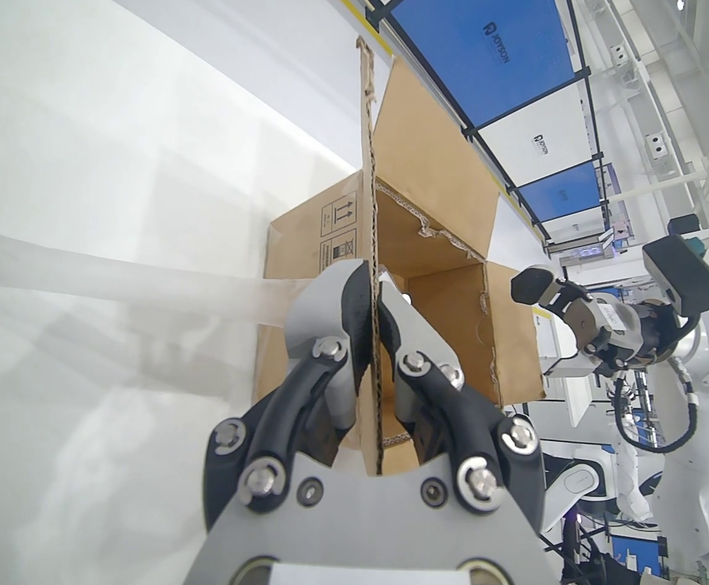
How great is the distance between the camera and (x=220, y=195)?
0.330 m

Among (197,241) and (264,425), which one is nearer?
(264,425)

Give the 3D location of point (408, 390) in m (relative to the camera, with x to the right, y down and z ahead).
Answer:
(0.016, 0.030, 0.088)

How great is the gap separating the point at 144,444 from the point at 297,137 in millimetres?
408

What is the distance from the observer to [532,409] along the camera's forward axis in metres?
2.728

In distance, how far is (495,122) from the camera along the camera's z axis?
104.35 inches

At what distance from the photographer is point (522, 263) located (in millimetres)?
3635

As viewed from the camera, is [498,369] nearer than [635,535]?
Yes

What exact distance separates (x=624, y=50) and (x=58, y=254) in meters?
7.279

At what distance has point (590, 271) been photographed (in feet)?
18.674

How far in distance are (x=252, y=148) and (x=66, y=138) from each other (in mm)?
179

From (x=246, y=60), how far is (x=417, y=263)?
1.206 meters

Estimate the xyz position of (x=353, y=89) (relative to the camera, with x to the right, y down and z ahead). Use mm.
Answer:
(-9, -1150, 1610)

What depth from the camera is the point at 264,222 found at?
1.213ft

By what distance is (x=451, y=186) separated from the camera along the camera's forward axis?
13.72 inches

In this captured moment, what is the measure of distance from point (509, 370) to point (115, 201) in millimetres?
520

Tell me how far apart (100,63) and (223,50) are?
3.509 ft

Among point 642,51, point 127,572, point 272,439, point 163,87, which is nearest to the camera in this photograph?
point 272,439

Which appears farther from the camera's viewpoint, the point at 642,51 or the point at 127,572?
the point at 642,51

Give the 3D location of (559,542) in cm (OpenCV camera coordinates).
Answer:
(164.4, 203.6, 217.3)

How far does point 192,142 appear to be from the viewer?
0.317 meters

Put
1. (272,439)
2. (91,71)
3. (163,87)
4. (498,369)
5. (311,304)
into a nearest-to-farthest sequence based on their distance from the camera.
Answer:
(272,439)
(311,304)
(91,71)
(163,87)
(498,369)

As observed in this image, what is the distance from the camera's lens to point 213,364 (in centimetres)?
30.5
